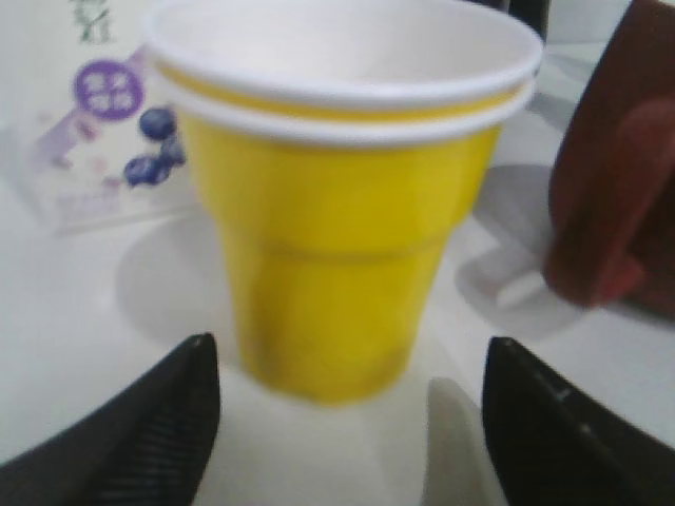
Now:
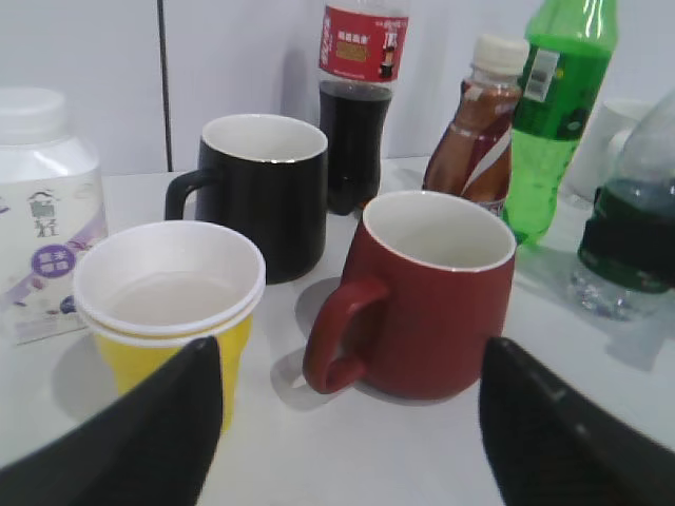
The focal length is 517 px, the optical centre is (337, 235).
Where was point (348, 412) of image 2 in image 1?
[611, 346]
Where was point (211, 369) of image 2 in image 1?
on the gripper
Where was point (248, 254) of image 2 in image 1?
[473, 24]
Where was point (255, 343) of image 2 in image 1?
hidden
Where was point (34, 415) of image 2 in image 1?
[87, 336]
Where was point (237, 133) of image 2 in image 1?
out of view
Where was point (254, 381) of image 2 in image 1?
[433, 293]
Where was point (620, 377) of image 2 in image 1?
out of view
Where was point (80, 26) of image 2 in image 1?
out of view
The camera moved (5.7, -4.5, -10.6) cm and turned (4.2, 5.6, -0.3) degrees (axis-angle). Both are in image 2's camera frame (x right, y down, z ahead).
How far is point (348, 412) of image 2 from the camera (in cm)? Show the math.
Match in image 1: (611, 346)
Lens distortion: small
With the camera's turn undone = (611, 346) rotated by (-4.2, -5.6, 0.3) degrees = (553, 382)
Disparity in x = 553 - 348 = 205 px
Pixels from centre = 553 - 337 = 216 px
Depth = (focal length × move right - pixels from centre × move ahead) / disparity = (517 × 5.7 - 216 × (-10.6)) / 205 = (2946.9 - (-2289.6)) / 205 = 5236.5 / 205 = 25.5 cm
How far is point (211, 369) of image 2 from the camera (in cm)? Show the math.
Match in image 1: it moves with the camera, so can't triangulate
Estimated depth ≈ 10.7 cm
